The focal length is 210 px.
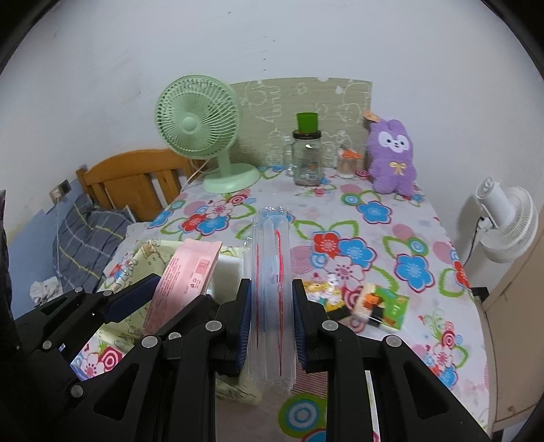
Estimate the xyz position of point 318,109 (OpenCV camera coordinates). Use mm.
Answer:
(139, -357, 522)

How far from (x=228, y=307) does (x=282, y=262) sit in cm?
3.8

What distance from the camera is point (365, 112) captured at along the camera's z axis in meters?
0.48

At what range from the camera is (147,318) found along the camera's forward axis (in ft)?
0.44

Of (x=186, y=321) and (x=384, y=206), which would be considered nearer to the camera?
(x=186, y=321)

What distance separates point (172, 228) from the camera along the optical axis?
1.505 ft

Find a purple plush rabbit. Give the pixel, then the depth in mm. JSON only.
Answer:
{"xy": [394, 160], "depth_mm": 439}

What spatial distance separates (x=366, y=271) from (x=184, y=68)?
2.497 feet

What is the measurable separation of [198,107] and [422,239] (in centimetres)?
54.0

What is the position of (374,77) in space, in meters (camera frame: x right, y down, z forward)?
(0.290, -0.434, 0.409)

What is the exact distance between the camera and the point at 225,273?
23.1 cm

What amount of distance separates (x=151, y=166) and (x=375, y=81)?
2.806 feet

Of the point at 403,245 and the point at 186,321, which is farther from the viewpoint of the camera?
the point at 403,245

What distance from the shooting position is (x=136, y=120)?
62.9 cm

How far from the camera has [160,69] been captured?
0.49m

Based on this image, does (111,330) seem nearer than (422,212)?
Yes

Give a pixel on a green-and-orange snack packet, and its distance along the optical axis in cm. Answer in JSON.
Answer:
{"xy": [384, 304], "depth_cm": 23.5}

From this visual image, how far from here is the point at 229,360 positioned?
0.07 meters

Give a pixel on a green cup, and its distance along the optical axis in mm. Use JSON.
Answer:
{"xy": [307, 123], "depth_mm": 441}

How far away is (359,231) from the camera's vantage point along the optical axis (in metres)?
0.38

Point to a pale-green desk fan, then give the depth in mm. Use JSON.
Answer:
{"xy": [201, 122], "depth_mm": 393}
